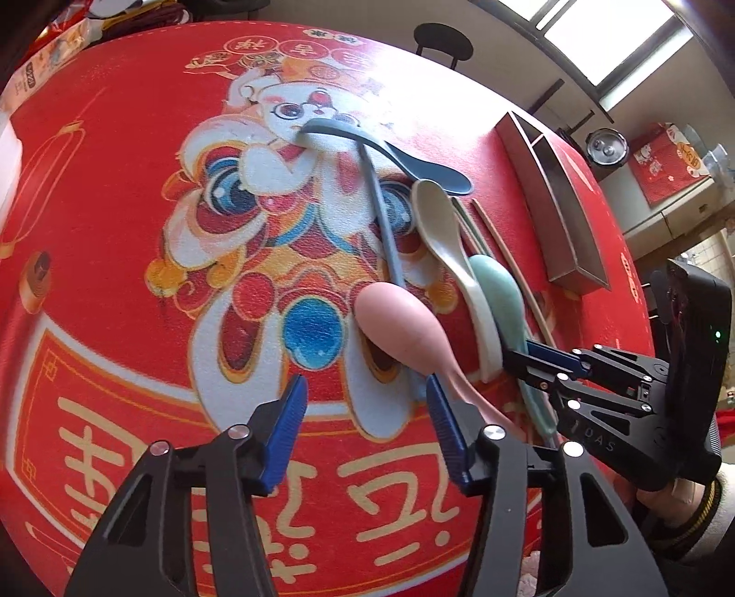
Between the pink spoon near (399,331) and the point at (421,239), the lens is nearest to the pink spoon near (399,331).
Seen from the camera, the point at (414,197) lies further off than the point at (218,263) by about 43 millimeters.
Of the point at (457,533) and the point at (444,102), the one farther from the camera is the point at (444,102).
